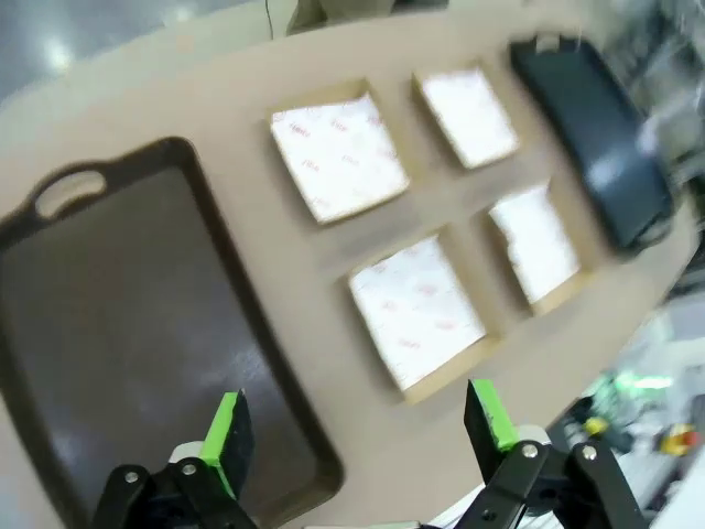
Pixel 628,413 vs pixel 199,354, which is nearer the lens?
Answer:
pixel 199,354
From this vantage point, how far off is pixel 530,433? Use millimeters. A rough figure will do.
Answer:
99
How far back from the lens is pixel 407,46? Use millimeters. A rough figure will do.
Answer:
499
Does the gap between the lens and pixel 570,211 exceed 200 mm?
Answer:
Yes.
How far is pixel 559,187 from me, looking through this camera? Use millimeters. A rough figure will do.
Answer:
516
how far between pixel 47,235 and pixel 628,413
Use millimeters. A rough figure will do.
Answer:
985
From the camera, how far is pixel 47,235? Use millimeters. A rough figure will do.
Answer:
330
